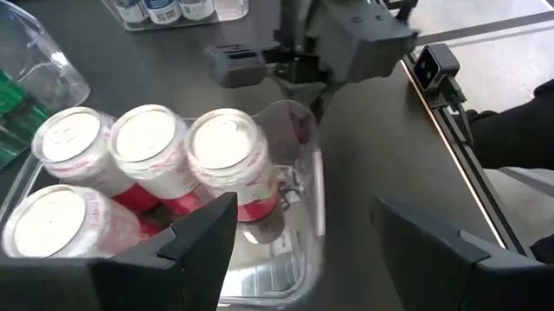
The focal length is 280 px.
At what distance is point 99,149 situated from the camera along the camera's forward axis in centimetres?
21.5

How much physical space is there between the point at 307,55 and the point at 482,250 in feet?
0.609

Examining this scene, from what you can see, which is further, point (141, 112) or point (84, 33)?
point (84, 33)

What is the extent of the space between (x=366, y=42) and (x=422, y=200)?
0.220 meters

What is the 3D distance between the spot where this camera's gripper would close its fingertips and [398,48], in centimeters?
13.5

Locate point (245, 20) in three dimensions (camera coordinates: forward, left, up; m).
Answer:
(0.497, 0.061, 0.246)

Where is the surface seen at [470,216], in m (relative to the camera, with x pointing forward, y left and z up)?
(0.305, -0.209, -0.064)

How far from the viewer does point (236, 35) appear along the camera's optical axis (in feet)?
1.565

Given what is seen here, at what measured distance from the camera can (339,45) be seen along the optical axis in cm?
18.2

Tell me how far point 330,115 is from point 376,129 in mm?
64

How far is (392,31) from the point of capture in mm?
178

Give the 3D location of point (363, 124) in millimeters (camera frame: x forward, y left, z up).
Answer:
(374, -111, 45)

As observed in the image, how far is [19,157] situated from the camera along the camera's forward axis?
0.388 metres

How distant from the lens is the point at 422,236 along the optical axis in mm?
72

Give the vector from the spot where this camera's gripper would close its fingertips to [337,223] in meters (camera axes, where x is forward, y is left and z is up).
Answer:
(0.202, -0.054, -0.054)

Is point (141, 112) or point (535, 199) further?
point (535, 199)

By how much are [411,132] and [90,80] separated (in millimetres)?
494

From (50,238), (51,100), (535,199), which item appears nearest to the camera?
(50,238)

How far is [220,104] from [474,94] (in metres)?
1.538

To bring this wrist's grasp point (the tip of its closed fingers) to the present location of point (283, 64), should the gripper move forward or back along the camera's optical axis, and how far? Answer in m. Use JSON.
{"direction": "forward", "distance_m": 0.116}

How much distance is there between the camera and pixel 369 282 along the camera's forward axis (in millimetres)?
280

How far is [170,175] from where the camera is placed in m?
0.210

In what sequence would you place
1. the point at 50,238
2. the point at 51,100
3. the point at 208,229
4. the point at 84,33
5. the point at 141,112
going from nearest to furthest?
1. the point at 208,229
2. the point at 50,238
3. the point at 141,112
4. the point at 51,100
5. the point at 84,33

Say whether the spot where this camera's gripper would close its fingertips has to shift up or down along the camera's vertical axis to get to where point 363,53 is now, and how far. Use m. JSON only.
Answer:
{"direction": "up", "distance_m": 0.084}

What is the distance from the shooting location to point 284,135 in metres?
0.293

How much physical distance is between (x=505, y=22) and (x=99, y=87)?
224.6 centimetres

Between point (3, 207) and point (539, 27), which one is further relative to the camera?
point (539, 27)
